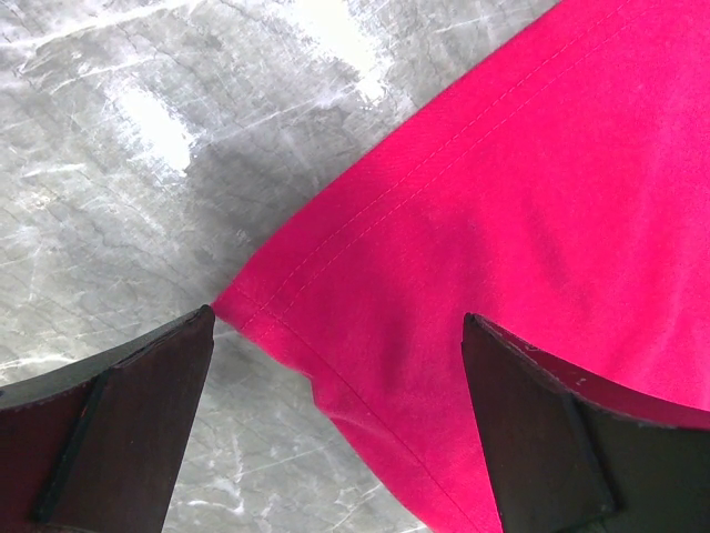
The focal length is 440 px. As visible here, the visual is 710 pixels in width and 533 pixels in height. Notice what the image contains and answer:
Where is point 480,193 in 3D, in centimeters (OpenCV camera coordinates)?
(4.4, -2.6, 14.9)

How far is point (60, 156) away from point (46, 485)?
104mm

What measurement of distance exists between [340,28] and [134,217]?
0.291 feet

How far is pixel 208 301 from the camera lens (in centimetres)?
15.6

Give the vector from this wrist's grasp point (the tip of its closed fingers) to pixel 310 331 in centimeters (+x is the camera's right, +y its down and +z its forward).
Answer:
(-1.0, 0.5, 0.9)

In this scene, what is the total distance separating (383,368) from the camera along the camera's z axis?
0.168 m

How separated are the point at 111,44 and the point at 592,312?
0.191 metres

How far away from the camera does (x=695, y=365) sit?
18.6cm

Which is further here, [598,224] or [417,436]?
[417,436]

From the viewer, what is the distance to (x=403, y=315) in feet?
0.534

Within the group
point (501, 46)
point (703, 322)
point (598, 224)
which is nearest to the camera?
point (501, 46)

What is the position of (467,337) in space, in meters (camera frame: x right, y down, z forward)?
(0.037, 0.022, 0.142)

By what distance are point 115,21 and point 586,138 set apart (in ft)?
0.495

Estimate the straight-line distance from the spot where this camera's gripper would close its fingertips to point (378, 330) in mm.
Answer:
21

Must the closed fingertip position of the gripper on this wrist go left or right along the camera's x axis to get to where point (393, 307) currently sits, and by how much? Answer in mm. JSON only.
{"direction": "right", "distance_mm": 21}

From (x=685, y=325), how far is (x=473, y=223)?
4.17 inches

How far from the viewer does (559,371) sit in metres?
0.092

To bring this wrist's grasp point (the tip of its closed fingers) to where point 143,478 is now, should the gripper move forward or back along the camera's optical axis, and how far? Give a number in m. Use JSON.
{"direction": "back", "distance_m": 0.048}

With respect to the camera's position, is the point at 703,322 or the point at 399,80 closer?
the point at 399,80

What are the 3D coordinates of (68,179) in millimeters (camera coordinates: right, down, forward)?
(-91, -29, 137)

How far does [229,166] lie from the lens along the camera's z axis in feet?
0.459

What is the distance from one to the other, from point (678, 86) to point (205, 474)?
9.07 inches

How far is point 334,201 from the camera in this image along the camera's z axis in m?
0.145

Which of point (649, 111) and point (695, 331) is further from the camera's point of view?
point (695, 331)

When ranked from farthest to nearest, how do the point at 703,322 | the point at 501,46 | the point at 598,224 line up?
the point at 703,322 → the point at 598,224 → the point at 501,46

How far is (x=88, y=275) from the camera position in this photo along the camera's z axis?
0.489 feet

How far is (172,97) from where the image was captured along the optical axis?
13.1cm
